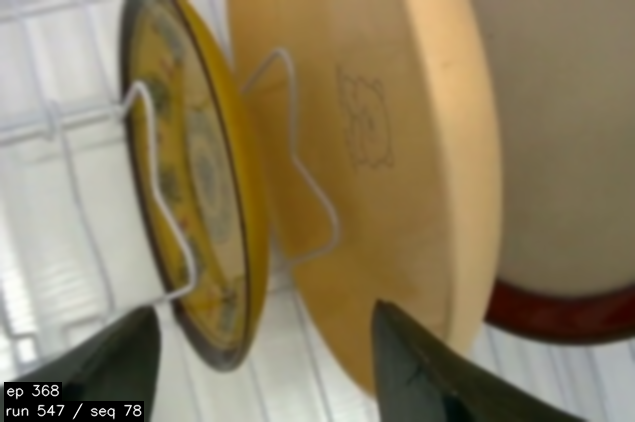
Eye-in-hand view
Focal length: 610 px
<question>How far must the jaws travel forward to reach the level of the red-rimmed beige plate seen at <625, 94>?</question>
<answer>Around 8.3 centimeters</answer>
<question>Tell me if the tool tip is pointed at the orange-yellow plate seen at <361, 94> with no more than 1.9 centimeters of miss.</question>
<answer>No</answer>
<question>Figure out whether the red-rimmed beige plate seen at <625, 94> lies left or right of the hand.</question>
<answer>Right</answer>
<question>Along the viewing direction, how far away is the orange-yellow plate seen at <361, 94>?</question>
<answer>Around 21.3 centimeters</answer>
